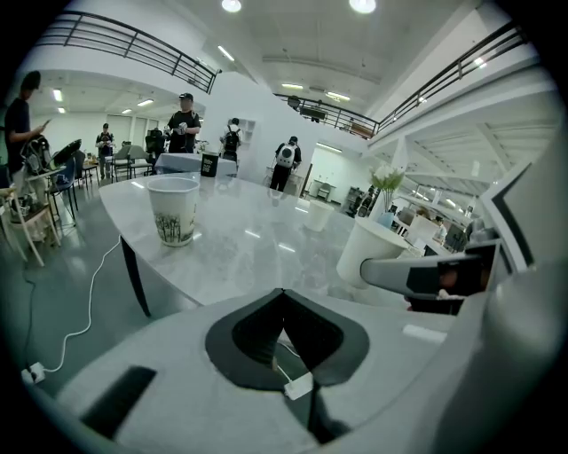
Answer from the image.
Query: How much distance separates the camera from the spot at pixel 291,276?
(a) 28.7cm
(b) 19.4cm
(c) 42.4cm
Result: b
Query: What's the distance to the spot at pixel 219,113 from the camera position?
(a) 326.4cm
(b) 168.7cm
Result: a
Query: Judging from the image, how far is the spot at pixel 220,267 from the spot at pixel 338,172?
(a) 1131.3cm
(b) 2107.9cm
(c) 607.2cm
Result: c
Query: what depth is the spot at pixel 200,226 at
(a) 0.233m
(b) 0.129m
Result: a
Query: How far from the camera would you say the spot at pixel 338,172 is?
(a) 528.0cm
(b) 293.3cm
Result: a
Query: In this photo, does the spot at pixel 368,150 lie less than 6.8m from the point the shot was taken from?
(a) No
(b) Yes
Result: b
